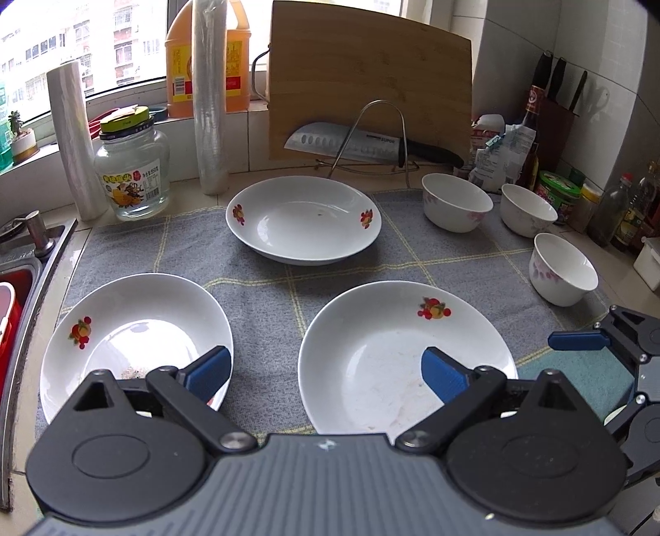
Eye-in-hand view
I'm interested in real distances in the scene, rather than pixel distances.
As the crow flies, the spot at pixel <423, 24> to the spot at pixel <347, 527> is 579 mm.
The spot at pixel <396, 133> appears at a camera distance of 427 mm.
The image puts the spot at pixel <347, 527> at a depth of 37 mm.
Straight-line distance, the spot at pixel <442, 147> to the spot at pixel <339, 356>: 409 mm.
Measured from the camera, the spot at pixel <423, 24> is 357 mm away.
